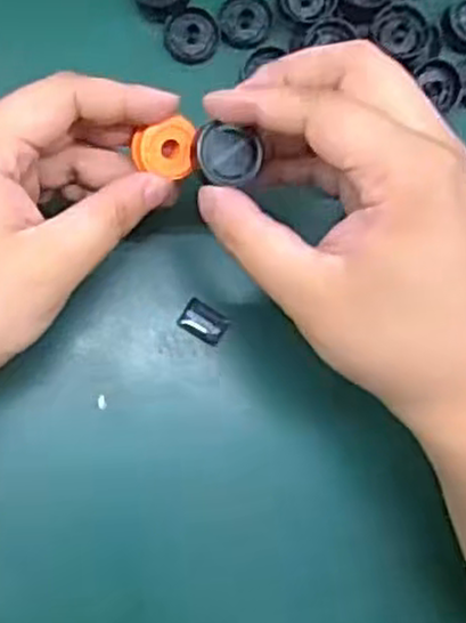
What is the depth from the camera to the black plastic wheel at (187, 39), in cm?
39.1
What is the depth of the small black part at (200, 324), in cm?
37.3
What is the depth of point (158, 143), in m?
0.312
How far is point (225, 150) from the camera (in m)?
0.301
